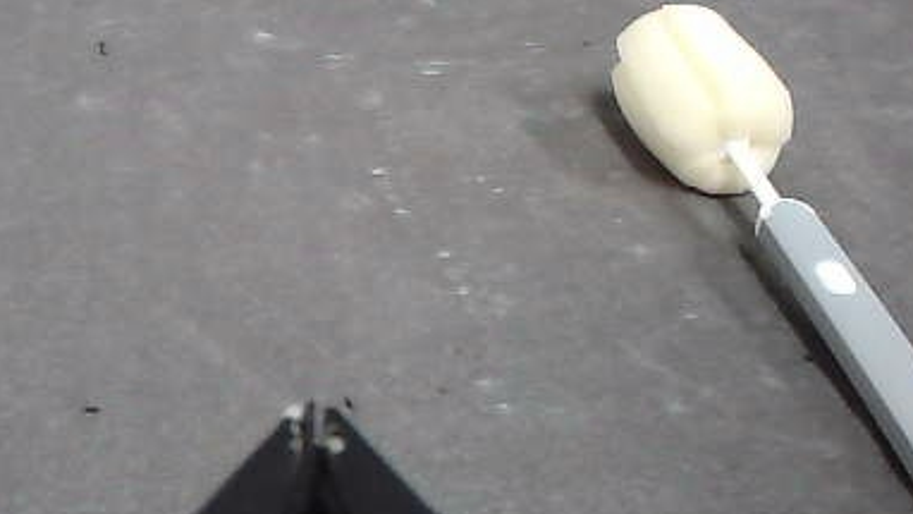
<question>To pick up the sponge at [696, 92], how wide is it across?</question>
<answer>2.2 inches</answer>
<question>how long the sponge at [696, 92] in real life</question>
<answer>3.2 inches</answer>
<question>Camera-to-sponge at [696, 92] range?</question>
<answer>15.9 inches</answer>
